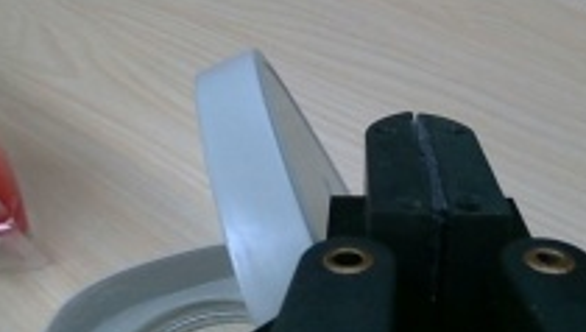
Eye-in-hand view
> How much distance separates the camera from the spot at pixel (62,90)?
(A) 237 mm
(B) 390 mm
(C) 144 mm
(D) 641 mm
(B) 390 mm
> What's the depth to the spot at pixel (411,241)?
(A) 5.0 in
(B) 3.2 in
(B) 3.2 in
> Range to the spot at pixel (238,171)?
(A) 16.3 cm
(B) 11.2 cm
(B) 11.2 cm
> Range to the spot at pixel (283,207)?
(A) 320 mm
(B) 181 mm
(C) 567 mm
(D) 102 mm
(D) 102 mm
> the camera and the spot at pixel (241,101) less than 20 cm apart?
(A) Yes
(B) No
(A) Yes
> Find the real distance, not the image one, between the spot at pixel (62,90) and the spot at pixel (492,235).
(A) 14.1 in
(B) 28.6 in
(A) 14.1 in
